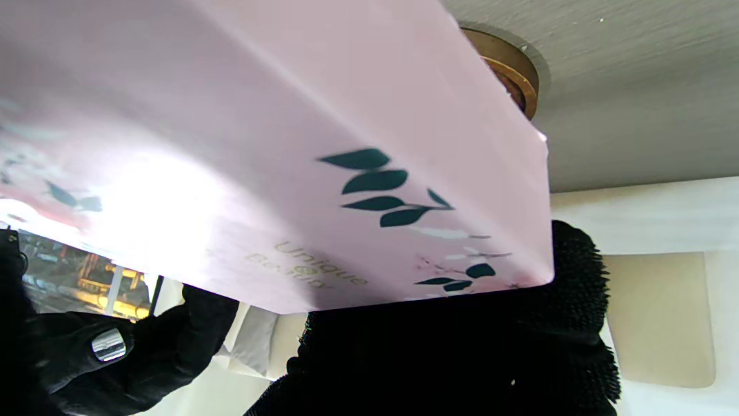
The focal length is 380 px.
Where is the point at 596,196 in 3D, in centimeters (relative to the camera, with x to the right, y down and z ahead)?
(24.1, -1.1, 40.6)

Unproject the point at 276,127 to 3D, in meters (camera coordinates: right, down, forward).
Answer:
(-0.013, -0.011, 0.051)

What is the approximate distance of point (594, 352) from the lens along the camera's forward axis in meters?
0.090

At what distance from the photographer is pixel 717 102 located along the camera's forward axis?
0.231 meters

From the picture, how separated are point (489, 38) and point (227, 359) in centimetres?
64.8

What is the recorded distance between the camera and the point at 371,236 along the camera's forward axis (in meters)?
0.076

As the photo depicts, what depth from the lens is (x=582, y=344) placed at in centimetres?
9.0

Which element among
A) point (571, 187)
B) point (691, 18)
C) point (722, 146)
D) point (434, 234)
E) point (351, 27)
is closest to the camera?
point (351, 27)

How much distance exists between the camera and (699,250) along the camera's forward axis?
33.4cm

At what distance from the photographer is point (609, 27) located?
0.187 meters

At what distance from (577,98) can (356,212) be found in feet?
0.789

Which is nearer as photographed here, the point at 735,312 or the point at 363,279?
the point at 363,279

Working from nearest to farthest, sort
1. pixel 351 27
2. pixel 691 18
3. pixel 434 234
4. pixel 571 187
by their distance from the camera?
pixel 351 27 → pixel 434 234 → pixel 691 18 → pixel 571 187

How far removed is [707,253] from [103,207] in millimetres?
432

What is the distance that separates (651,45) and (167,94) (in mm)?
234

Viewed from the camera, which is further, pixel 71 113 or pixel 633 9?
pixel 633 9

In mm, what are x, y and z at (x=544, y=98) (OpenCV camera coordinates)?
(117, -73, 257)

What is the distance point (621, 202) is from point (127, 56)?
1.468ft

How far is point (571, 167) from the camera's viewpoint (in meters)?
0.368

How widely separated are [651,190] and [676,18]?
0.250 m

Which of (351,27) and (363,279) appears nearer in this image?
(351,27)

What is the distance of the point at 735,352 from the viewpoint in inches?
11.66

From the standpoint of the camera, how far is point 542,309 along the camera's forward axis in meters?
0.092
